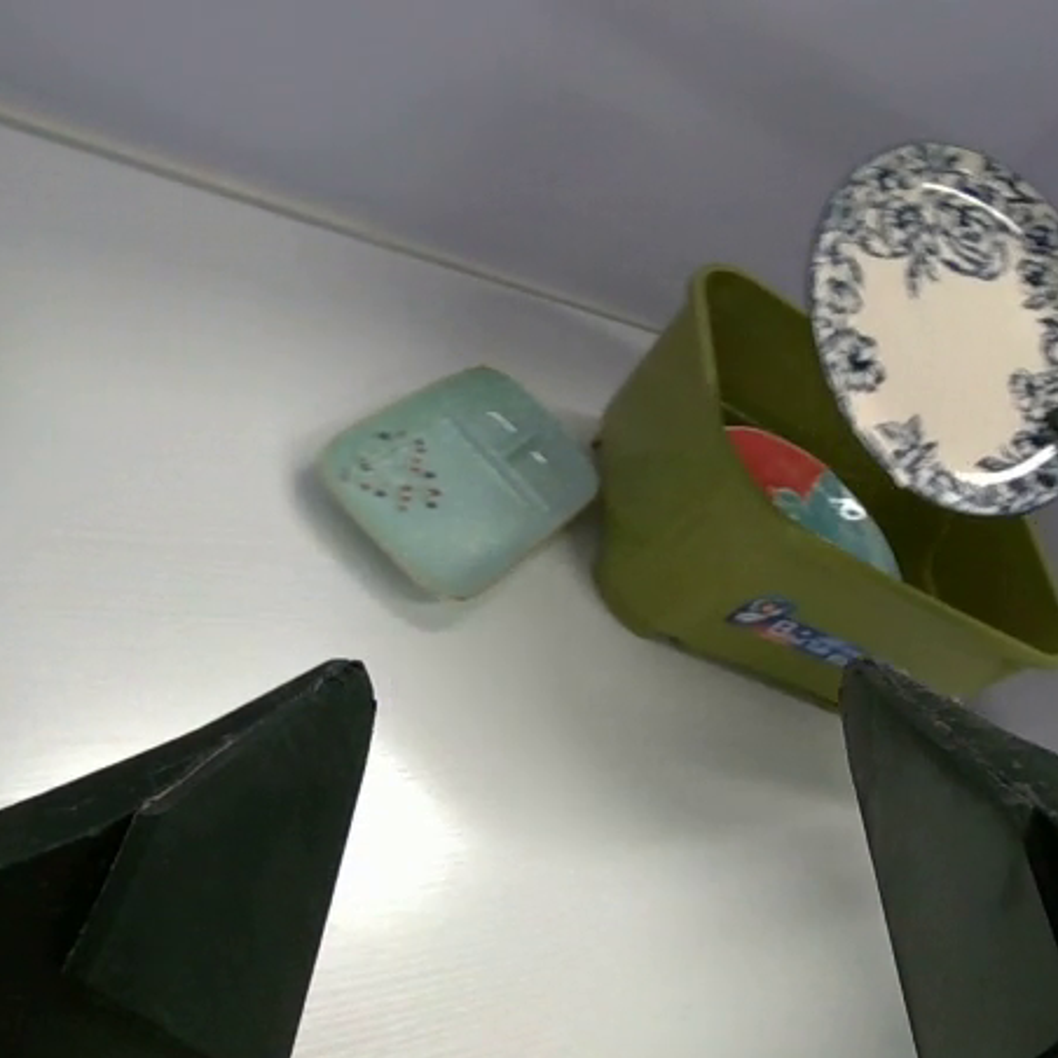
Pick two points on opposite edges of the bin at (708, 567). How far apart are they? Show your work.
Physical size ≈ 34.7 cm
Edges: (625, 387), (958, 696)
Size in the image = sqrt((958 - 625)^2 + (696 - 387)^2) = 454 px
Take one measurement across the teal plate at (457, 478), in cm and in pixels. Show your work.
Physical size ≈ 13.3 cm
Edges: (399, 404), (525, 554)
Size in the image = sqrt((525 - 399)^2 + (554 - 404)^2) = 196 px
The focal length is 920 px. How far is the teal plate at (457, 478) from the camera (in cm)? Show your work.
Distance from the camera = focal length * physical size / size in the image = 920 * 13.3 / 196 = 62.4 cm
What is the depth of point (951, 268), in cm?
51.9
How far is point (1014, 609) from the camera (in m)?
0.770
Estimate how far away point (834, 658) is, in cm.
66.8
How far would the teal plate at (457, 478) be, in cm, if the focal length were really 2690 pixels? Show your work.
Distance from the camera = focal length * physical size / size in the image = 2690 * 13.3 / 196 = 182.5 cm
